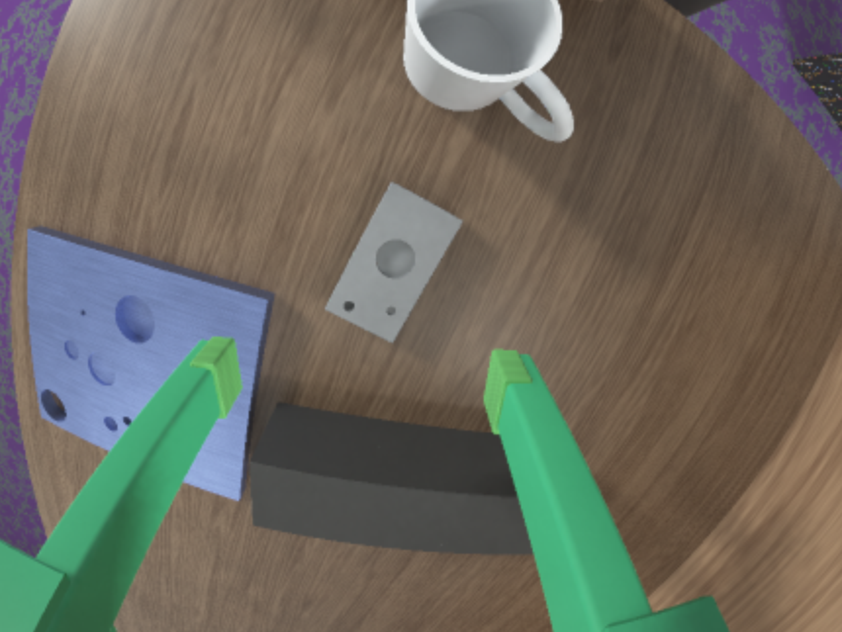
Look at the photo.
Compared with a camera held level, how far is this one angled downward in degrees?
71 deg.
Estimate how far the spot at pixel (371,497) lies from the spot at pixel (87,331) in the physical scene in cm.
24cm.
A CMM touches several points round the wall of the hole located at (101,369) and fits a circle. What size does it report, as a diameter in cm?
3cm.
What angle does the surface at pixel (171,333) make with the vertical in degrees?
90 deg.
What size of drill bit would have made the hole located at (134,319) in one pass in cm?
4cm.
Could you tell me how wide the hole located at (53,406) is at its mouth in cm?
3cm.
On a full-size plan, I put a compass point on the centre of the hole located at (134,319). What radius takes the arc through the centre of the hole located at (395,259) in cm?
18cm.
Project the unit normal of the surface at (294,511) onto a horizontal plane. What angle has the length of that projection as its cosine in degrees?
90 deg.
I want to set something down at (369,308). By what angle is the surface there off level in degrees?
0 deg.
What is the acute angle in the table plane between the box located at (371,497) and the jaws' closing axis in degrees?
7 deg.
